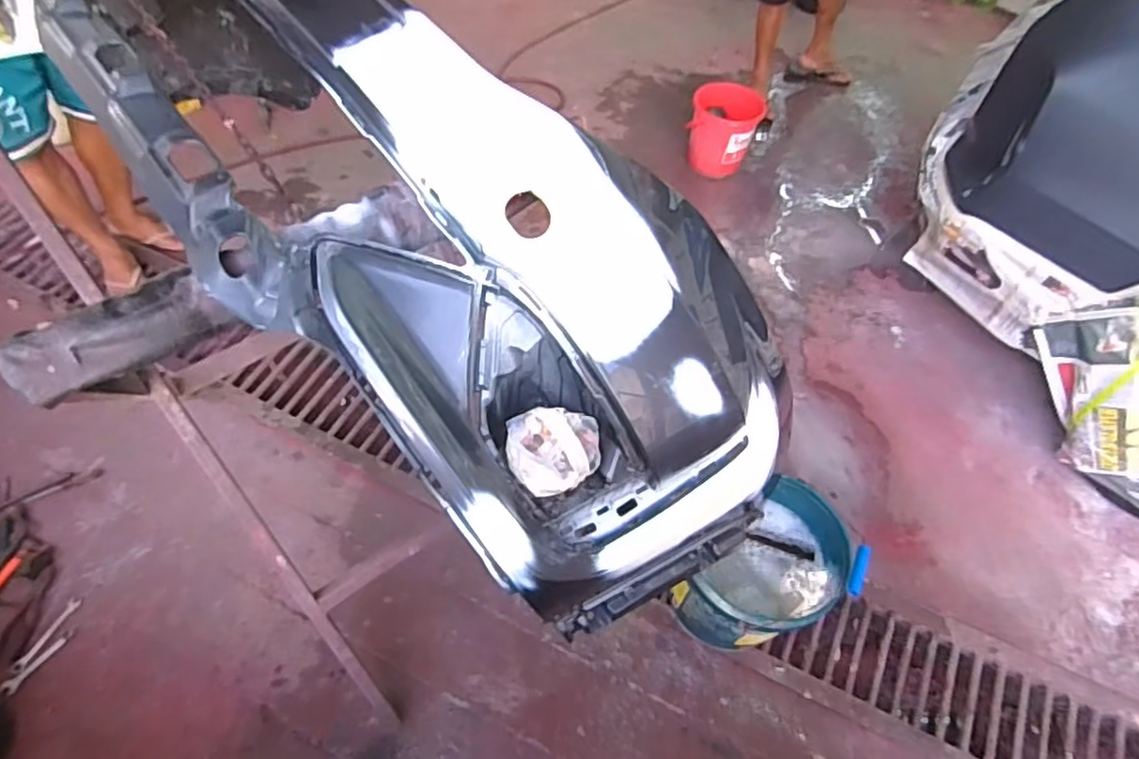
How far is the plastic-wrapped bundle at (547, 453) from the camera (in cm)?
65.5
